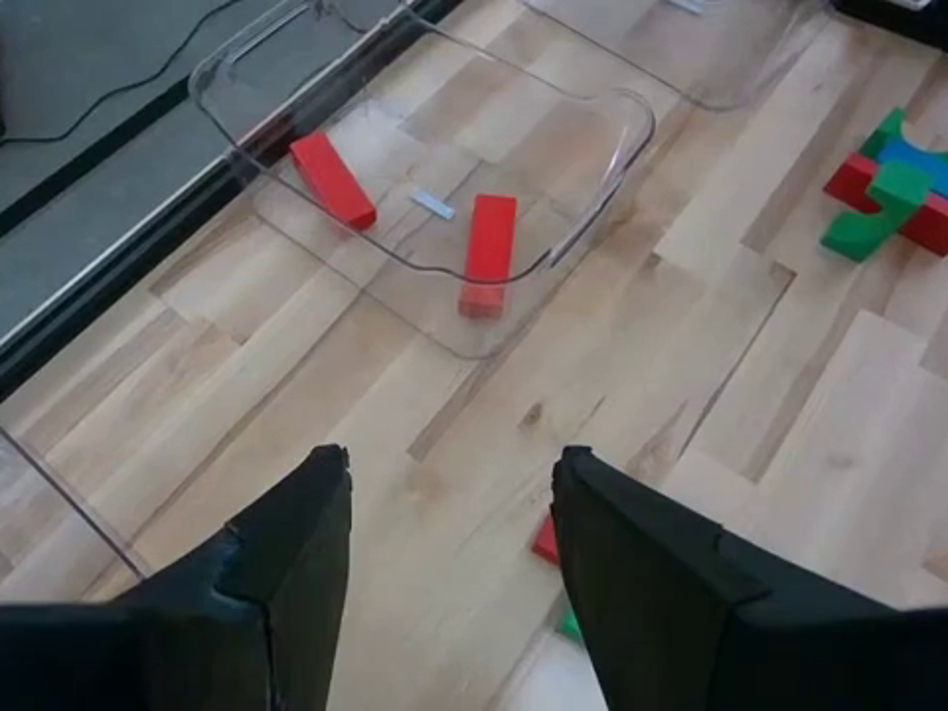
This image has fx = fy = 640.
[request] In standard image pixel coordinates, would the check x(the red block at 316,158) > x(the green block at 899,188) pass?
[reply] no
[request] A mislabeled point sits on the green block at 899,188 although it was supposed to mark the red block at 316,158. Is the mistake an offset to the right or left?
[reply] right
